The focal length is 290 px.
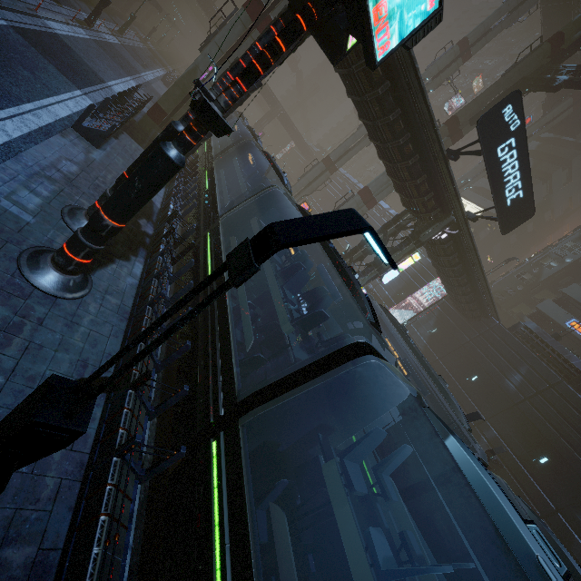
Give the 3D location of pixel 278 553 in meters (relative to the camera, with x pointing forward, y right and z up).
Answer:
(3.85, -0.16, -3.48)

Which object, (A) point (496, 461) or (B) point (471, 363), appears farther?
(B) point (471, 363)

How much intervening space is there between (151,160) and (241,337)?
185 inches

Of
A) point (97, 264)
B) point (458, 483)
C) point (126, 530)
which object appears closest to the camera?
point (126, 530)

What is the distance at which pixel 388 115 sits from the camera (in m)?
13.9

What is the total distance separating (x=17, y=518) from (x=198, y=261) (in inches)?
315

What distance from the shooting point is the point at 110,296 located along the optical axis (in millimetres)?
7422

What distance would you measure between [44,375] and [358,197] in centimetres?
2655

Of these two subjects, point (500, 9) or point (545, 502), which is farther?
point (500, 9)

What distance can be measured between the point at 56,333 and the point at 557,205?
65077 millimetres

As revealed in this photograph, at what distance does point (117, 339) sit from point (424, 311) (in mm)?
30205

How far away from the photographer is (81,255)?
618 centimetres

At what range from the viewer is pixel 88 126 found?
11141 mm

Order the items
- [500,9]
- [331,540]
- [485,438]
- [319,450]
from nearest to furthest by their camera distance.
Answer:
[331,540]
[319,450]
[485,438]
[500,9]

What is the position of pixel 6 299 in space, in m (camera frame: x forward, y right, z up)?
(5.36, -5.23, -0.16)

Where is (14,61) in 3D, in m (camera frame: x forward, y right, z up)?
(10.58, -10.07, 8.35)

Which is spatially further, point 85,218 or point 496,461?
point 496,461

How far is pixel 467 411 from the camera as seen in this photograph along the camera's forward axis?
77.7ft

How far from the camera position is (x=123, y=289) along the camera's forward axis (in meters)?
7.95

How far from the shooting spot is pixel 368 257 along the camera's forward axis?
132 feet

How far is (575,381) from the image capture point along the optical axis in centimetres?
2108

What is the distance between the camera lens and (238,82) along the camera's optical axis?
16.8 feet

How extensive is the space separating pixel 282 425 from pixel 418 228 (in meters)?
19.2
